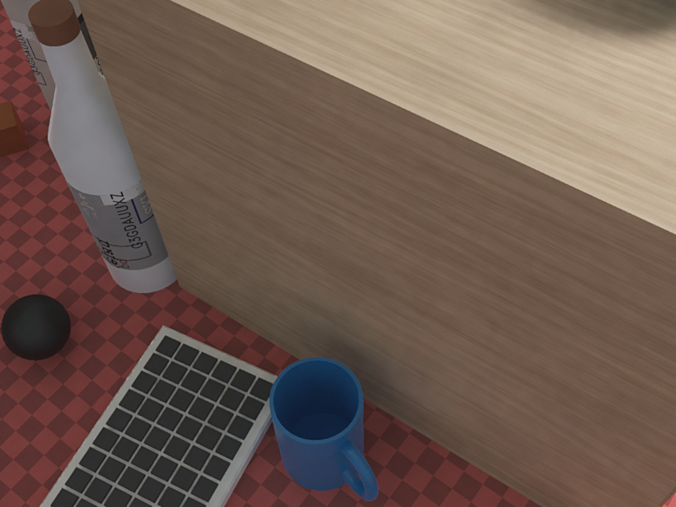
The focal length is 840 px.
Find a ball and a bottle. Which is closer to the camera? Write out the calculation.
Ball: pixel (36, 327), depth ≈ 71.4 cm
Bottle: pixel (98, 155), depth ≈ 63.4 cm
Comparison: 63.4 < 71.4
Closer: bottle
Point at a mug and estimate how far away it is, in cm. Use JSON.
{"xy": [320, 415], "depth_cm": 71.5}
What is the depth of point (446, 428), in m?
0.667
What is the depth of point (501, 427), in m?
0.606
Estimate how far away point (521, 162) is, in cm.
38.7
